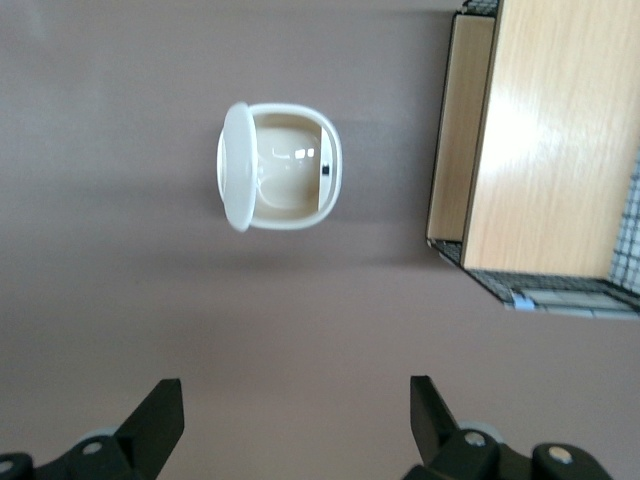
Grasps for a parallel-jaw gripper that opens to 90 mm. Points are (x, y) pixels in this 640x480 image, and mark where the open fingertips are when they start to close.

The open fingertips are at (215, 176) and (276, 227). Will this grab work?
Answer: No

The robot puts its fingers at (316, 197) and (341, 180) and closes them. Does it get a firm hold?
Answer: No

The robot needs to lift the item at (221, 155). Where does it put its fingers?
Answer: [[209, 168], [271, 168]]

